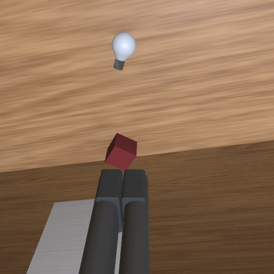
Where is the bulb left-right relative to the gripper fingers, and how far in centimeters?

1.7cm left

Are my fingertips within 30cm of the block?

yep

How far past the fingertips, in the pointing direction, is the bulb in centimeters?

21.7cm

